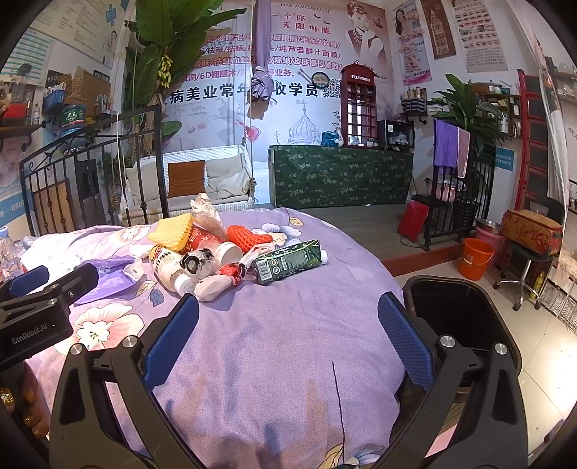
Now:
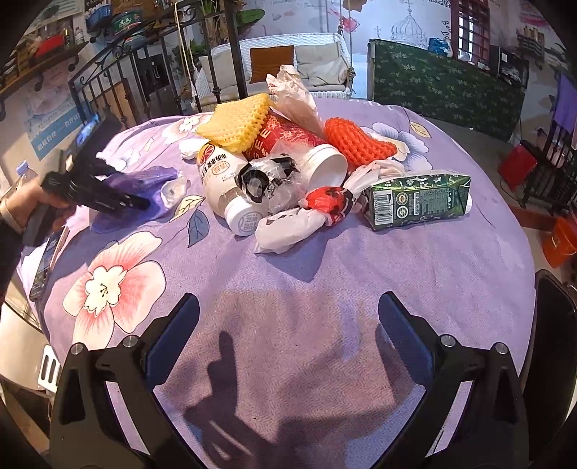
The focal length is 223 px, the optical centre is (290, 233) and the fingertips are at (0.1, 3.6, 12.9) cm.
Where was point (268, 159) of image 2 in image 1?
[197, 250]
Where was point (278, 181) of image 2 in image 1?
[203, 261]
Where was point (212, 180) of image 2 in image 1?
[165, 266]
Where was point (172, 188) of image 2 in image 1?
[134, 268]
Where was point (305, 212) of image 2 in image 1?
[219, 276]
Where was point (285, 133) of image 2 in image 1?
[204, 238]
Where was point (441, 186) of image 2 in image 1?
[298, 250]
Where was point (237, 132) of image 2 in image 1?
[176, 238]
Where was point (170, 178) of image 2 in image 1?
[129, 262]
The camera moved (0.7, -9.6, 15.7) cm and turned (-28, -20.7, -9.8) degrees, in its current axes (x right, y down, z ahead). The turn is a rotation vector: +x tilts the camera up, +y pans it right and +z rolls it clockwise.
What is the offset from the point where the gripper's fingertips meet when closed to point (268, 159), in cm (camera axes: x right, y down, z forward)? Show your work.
Same point in image 1: (197, 250)
Lens distortion: too large to triangulate
Depth by eye ≈ 19.0 cm
Right of the camera ≈ -2.0 cm
Down from the camera ≈ -6.6 cm
From the fingertips = (right, down, depth) − fingertips = (-2.0, -6.6, 19.0) − (0.1, 3.6, 12.9) = (-2.1, -10.2, 6.1) cm
Between the fingers? no
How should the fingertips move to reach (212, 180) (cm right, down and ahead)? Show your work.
Same point in image 1: (165, 266)
Lens distortion: too large to triangulate
Depth by eye ≈ 22.9 cm
Right of the camera ≈ -8.5 cm
Down from the camera ≈ -5.8 cm
From the fingertips = (right, down, depth) − fingertips = (-8.5, -5.8, 22.9) − (0.1, 3.6, 12.9) = (-8.6, -9.4, 10.0) cm
Between the fingers? no
